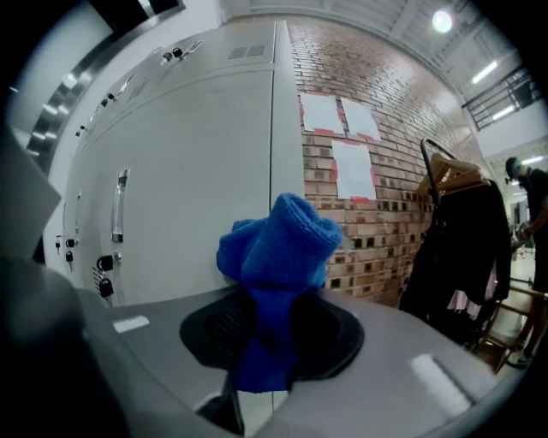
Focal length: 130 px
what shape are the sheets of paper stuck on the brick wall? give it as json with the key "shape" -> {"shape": "rectangular"}
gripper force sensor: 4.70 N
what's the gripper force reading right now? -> 4.70 N
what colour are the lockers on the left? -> the lockers are light grey.
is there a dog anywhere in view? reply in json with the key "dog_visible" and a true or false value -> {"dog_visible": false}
delta depth the point at 349,147 vs the point at 348,313? -> 50.7 centimeters
I want to know how far the point at 184,241 is from the camera. -> 11.3 centimeters
